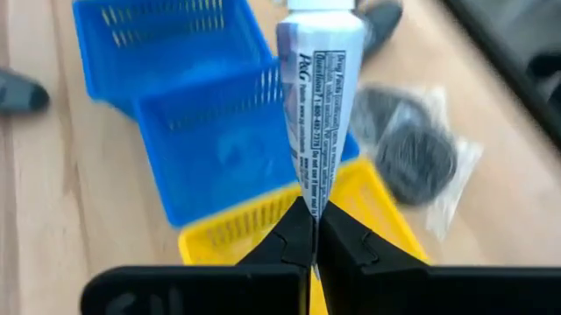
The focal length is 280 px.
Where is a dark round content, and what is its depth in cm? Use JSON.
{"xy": [417, 156], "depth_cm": 27.8}
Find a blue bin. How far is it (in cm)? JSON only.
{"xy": [213, 126], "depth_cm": 27.8}
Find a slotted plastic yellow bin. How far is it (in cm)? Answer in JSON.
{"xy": [219, 240], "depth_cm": 21.4}
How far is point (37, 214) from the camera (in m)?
0.229
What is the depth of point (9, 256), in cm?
21.5
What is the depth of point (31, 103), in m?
0.252
